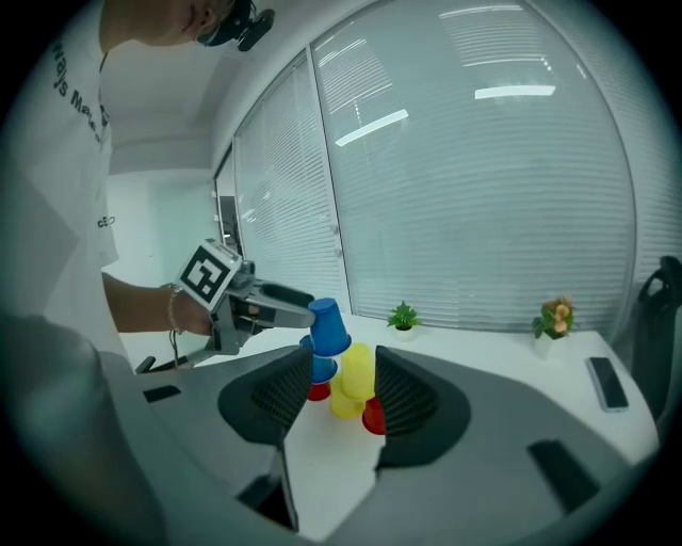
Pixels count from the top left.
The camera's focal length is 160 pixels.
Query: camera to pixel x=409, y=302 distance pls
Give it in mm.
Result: Around 530 mm.
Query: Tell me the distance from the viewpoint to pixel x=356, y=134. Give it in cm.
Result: Looks like 49.3 cm.
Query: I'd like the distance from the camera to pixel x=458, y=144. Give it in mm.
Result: About 320 mm from the camera.
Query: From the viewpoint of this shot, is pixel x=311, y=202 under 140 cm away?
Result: yes
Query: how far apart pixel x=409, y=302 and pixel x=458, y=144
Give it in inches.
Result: Looks like 20.3 in.
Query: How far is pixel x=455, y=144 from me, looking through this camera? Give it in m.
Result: The camera is 0.325 m from pixel x=455, y=144.
